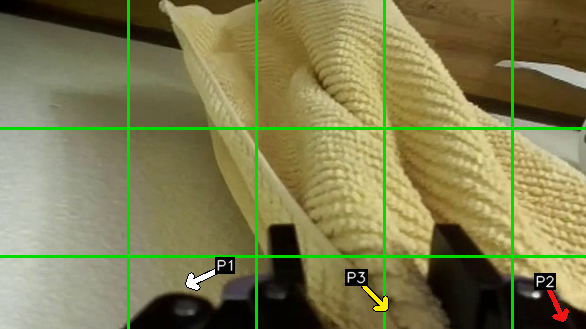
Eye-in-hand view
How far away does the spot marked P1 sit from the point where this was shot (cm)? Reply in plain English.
Roughly 36.6 centimetres.

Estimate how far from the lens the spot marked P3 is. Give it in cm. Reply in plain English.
I'd estimate 16.4 centimetres.

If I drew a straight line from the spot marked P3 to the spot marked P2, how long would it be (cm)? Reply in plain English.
Roughly 5.4 centimetres in a straight line.

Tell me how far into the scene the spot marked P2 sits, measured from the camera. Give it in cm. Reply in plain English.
It's 11.8 centimetres away.

